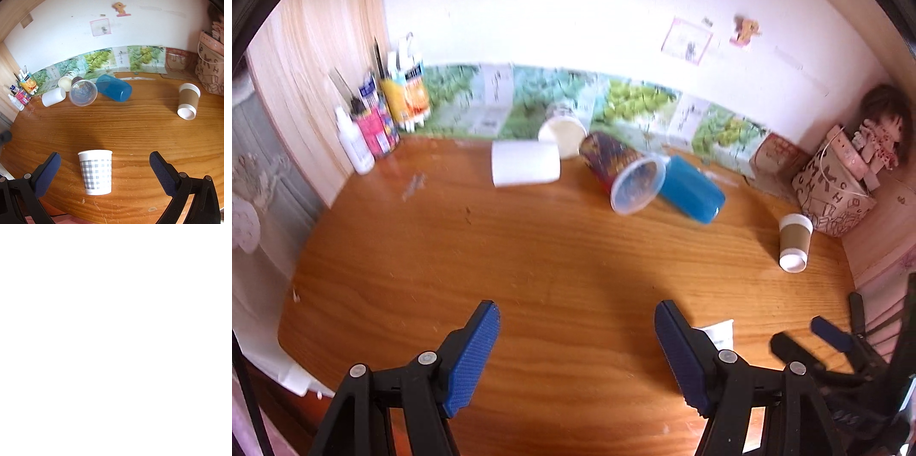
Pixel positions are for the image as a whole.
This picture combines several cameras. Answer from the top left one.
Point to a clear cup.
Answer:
[82, 95]

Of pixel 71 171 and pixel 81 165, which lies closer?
pixel 81 165

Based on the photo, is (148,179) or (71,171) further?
(71,171)

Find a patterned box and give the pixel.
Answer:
(217, 75)

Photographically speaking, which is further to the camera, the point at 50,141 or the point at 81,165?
the point at 50,141

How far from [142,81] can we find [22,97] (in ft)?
2.058

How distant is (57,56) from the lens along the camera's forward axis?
420mm

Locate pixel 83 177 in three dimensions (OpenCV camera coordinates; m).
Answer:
(-0.053, 0.124, 0.168)

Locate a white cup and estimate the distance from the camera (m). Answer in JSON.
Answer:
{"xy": [54, 97], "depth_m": 0.366}

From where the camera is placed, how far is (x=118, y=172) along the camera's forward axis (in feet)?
0.692

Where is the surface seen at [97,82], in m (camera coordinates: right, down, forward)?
(-0.044, -0.095, 0.328)

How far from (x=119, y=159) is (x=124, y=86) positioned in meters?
0.192

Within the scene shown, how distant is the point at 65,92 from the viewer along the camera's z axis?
16.95 inches

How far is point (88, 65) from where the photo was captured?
0.463 metres

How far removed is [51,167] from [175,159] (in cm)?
24.6

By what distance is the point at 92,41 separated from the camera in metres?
0.364

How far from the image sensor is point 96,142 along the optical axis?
265 mm

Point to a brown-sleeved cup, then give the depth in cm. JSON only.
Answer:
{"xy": [188, 101], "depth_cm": 21.9}

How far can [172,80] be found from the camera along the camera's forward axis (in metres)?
0.355

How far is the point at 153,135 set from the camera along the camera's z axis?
24.6 cm

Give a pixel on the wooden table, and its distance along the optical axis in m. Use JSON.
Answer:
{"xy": [138, 130], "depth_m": 0.263}

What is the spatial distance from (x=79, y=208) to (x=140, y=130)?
0.252 meters

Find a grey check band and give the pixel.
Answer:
(96, 172)
